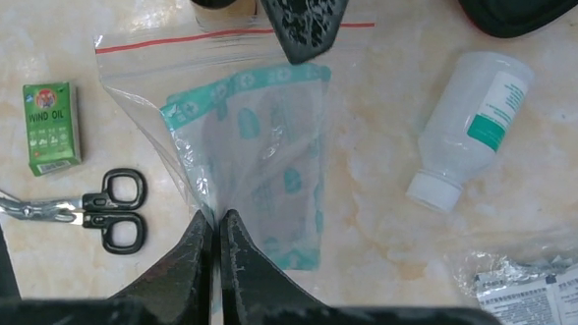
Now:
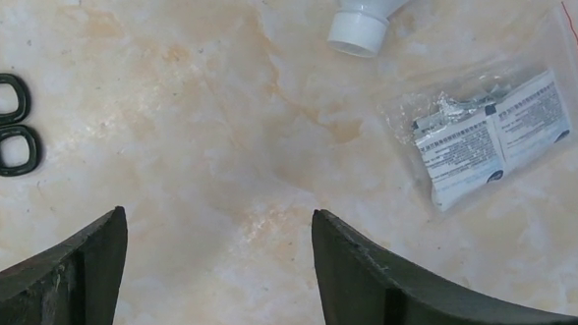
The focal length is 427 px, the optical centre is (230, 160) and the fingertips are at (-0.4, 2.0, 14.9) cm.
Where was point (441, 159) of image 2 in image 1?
[500, 315]
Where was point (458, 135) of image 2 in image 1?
[517, 296]
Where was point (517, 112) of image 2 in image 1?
[577, 286]
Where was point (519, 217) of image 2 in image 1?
out of view
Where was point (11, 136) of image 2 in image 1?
[124, 221]
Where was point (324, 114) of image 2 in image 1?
[394, 252]
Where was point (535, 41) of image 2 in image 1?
out of view
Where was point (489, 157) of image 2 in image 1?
[546, 323]
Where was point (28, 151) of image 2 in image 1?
[135, 235]
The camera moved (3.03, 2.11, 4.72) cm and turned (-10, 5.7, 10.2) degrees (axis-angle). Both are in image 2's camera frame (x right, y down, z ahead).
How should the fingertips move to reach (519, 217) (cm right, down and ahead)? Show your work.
Same point in image 1: out of view, so can't triangulate
Depth ≈ 26.9 cm
Right of the camera ≈ 18.5 cm
Down from the camera ≈ 3.7 cm
From the fingertips = (right, down, depth) − fingertips = (18.5, 3.7, 26.9) − (-0.4, 2.0, 14.9) = (18.9, 1.7, 12.0) cm
Between the fingers? no
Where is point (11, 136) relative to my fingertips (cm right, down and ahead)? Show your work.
Same point in image 1: (124, 221)
Lens distortion: small
With the camera's turn undone = (124, 221) rotated by (10, -5.7, -10.2) degrees = (86, 169)
Shift in x = 86 − 11 = 75 px
Pixels from centre = 86 − 230 = -144 px
Depth = (focal length × move right − pixels from centre × move ahead) / shift = (427 × 3.03 − (-144) × 4.72) / 75 = (1293.81 − (-679.68)) / 75 = 1973.49 / 75 = 26.3 cm
Right of the camera = (x − centre x) × depth / focal length = (11 − 230) × 26.3 / 427 = -13.5 cm
Down from the camera = (y − centre y) × depth / focal length = (136 − 160) × 26.3 / 427 = -1.5 cm
From the fingertips = (right, down, depth) − fingertips = (-13.5, -1.5, 26.3) − (-0.4, 2.0, 14.9) = (-13.1, -3.5, 11.4) cm
Between the fingers? no
